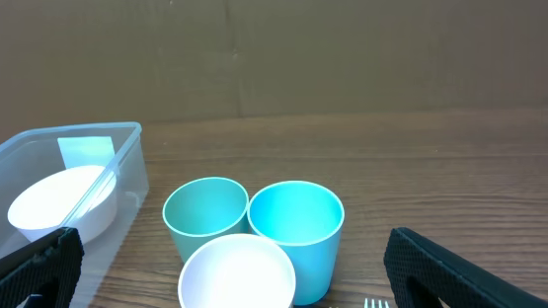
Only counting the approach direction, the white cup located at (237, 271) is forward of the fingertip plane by 9.0cm.
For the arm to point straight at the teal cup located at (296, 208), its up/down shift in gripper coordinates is 11.8cm down.
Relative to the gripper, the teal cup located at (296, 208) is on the right.
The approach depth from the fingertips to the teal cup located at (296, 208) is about 16.6cm.
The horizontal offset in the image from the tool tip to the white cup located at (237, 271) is 0.5cm right.
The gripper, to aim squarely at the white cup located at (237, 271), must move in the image down.
